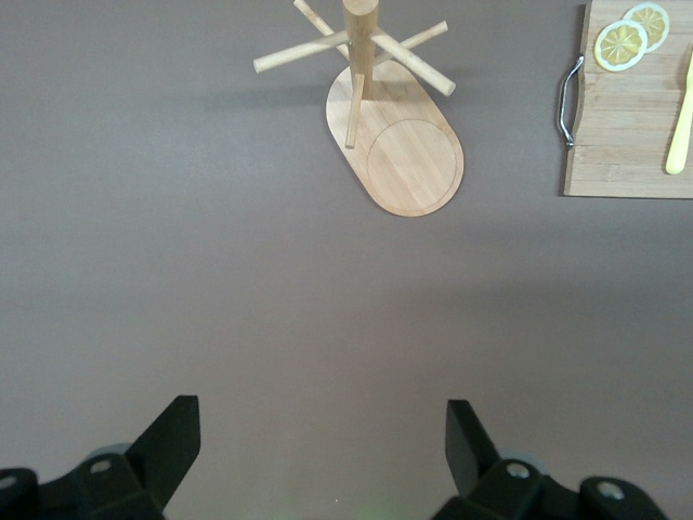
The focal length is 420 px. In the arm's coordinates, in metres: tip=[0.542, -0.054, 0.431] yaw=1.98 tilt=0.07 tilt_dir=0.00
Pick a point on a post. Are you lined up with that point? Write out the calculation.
Post: at (354, 18)
Where the gripper would land: (351, 262)
Error right in the picture ≈ 0.014 m
Error up in the picture ≈ 0.208 m
Picture right, in the arm's axes = (cos(yaw), sin(yaw)) = (cos(1.98), sin(1.98)) = (-0.398, 0.917)
Picture up, in the arm's axes = (-sin(yaw), cos(yaw)) = (-0.917, -0.398)
Move = error right × picture right + error up × picture up = 0.014 × (-0.398, 0.917) + 0.208 × (-0.917, -0.398) = (-0.196, -0.070) m
New position = tip + move = (0.542, -0.054) + (-0.196, -0.070) = (0.346, -0.124) m
Distance to move = √((-0.196)² + (-0.070)²) = 0.208 m
Lined up (within 0.02 m)? 0.208 ≥ 0.02, so no
